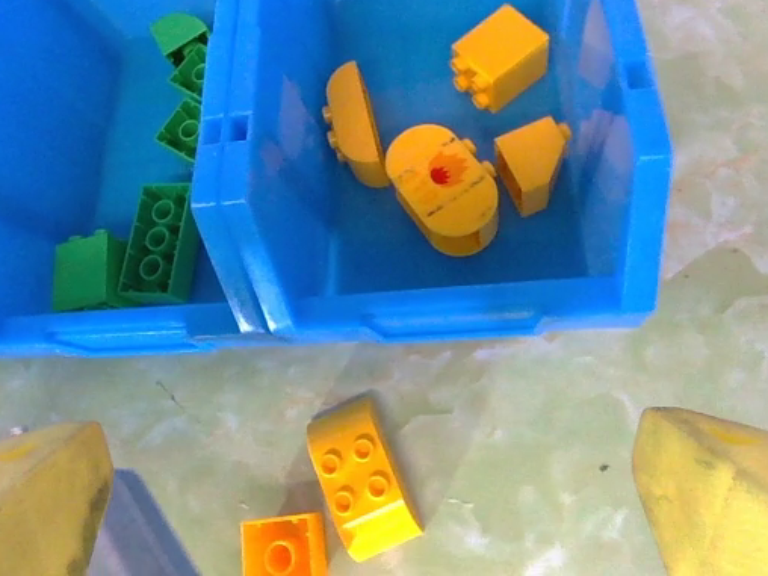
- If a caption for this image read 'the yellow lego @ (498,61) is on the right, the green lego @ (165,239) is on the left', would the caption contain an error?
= no
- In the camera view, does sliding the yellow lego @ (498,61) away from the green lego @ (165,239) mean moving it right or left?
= right
